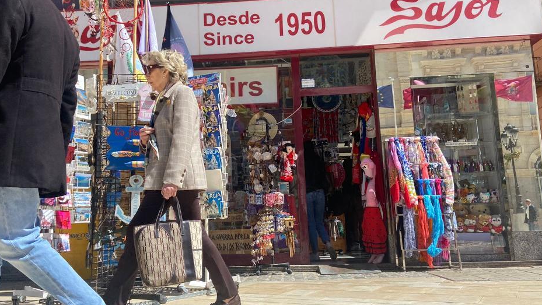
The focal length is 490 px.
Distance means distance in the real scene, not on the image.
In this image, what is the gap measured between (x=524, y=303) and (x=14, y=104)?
3.69 metres

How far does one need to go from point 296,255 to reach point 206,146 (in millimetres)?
2466

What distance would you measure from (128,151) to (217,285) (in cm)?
168

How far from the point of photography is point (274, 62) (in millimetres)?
7006

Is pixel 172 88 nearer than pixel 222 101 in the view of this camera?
Yes

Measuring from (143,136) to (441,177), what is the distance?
422cm

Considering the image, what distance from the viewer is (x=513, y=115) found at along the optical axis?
670 centimetres

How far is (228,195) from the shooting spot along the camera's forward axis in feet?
22.3

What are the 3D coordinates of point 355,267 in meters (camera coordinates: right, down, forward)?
(1.07, 1.48, 6.42)

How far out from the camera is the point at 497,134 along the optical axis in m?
6.74

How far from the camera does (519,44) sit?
6.75 meters

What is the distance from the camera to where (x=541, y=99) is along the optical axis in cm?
2220

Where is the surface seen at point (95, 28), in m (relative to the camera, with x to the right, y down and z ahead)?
(-1.92, -1.35, 5.23)

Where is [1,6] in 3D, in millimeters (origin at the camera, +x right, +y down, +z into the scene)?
(-1214, -657, 2133)

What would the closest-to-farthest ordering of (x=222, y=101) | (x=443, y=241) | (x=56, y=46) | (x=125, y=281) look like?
(x=56, y=46)
(x=125, y=281)
(x=222, y=101)
(x=443, y=241)

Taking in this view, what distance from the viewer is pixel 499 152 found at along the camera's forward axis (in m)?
6.73

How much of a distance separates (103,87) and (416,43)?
4.31m

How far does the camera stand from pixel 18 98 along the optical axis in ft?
6.96

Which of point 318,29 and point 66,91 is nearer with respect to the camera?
point 66,91

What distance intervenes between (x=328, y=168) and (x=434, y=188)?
2194 mm

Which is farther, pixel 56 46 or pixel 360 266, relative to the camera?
pixel 360 266

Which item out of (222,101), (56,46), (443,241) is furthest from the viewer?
(443,241)

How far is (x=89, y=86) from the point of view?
192 inches
